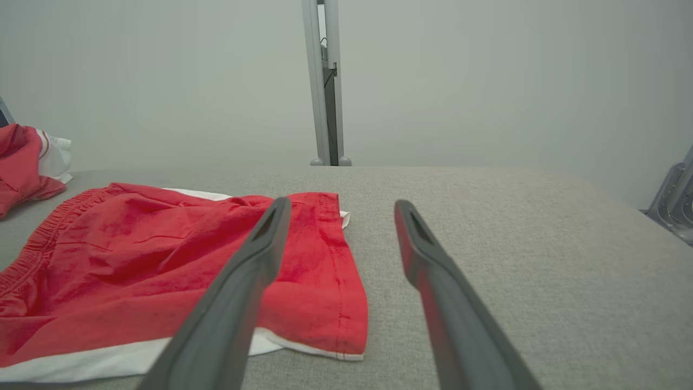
Operator: Who's farther from the camera here, the spot at pixel (77, 361) or the spot at pixel (479, 320)?
Robot: spot at pixel (77, 361)
Operator: Can you tell me which is farther away, the spot at pixel (210, 116) or the spot at pixel (538, 299)?
Robot: spot at pixel (210, 116)
Operator: Can you see whether the spot at pixel (357, 238) or the spot at pixel (398, 144) is farther from the camera?
Robot: spot at pixel (398, 144)
Operator: The spot at pixel (111, 37) is how far from the camera, in centimetres? Number only.
Robot: 65.8
Operator: distance the spot at pixel (479, 320) and the spot at pixel (398, 144)
(Unit: centimetres) Number only.
Robot: 72.9
Operator: If I drew a straight line from the spot at pixel (77, 361) to the spot at pixel (210, 116), how long would it be, in centimetres? Number only.
Robot: 71.5
